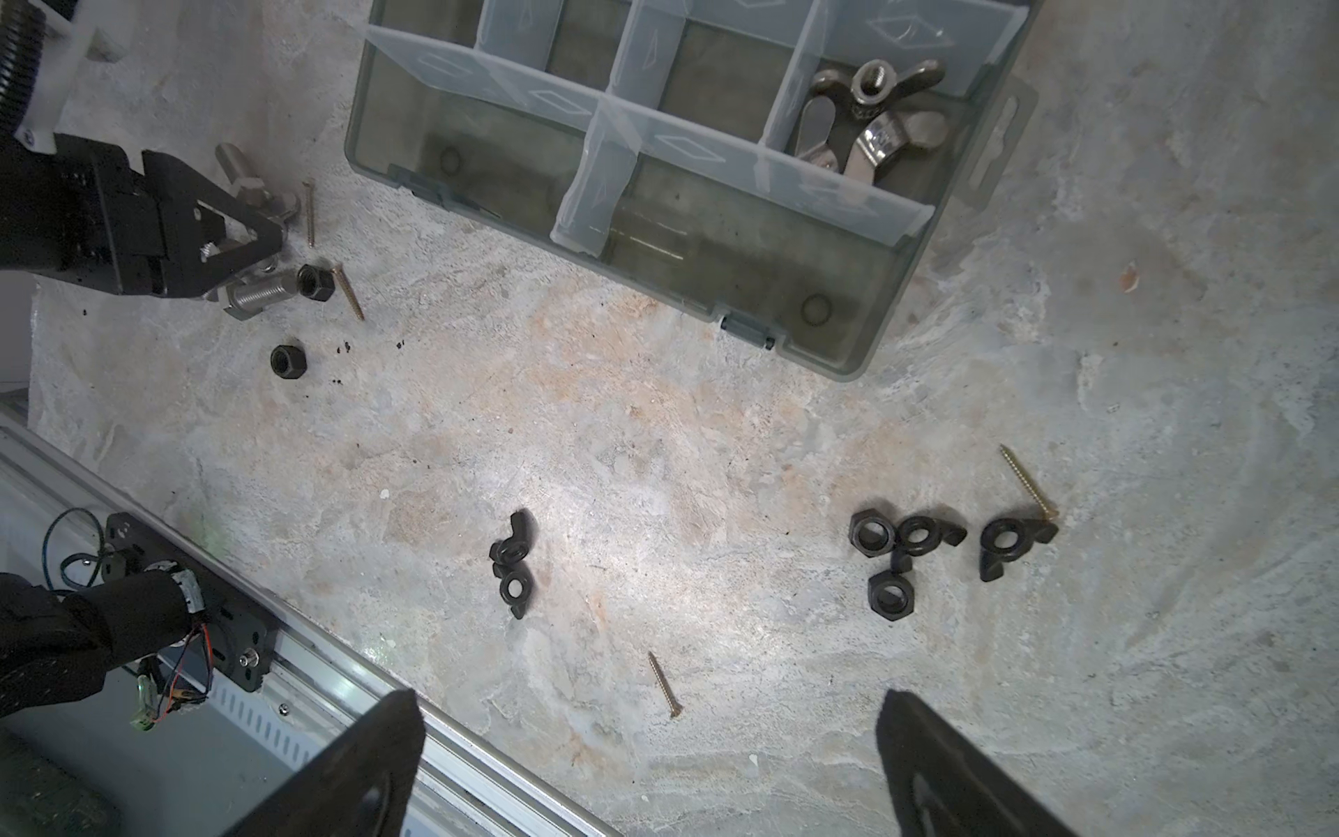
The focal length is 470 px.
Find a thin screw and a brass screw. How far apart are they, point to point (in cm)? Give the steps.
Thin screw: pixel (662, 681), depth: about 30.4 cm
Brass screw: pixel (341, 280), depth: about 33.1 cm
Offset across the image: about 33.8 cm
Depth offset = 33.1 - 30.4 = 2.7 cm
Total distance = sqrt(offset across the image^2 + depth offset^2) = sqrt(33.8^2 + 2.7^2) = 33.9 cm
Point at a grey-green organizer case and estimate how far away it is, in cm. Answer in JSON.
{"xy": [467, 126], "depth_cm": 29.0}
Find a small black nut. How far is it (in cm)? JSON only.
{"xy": [286, 358], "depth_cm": 34.2}
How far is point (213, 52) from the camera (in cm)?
33.9
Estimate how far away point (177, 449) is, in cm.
40.5
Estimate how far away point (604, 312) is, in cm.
28.3
